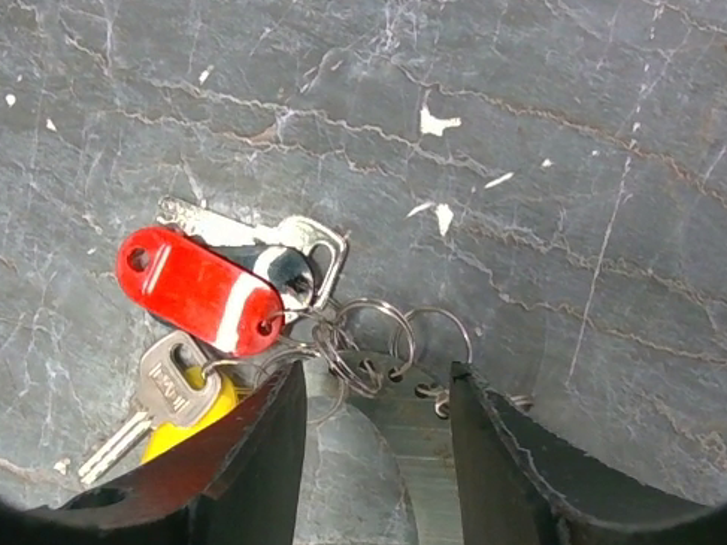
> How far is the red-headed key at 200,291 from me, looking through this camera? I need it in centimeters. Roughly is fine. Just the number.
17
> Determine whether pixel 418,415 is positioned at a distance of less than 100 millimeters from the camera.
nope
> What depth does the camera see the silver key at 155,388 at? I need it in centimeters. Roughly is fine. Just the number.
18
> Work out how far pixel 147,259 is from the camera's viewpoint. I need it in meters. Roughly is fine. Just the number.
0.17
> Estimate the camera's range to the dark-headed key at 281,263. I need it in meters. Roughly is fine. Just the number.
0.17
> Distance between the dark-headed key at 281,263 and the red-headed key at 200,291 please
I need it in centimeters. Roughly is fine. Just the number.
2
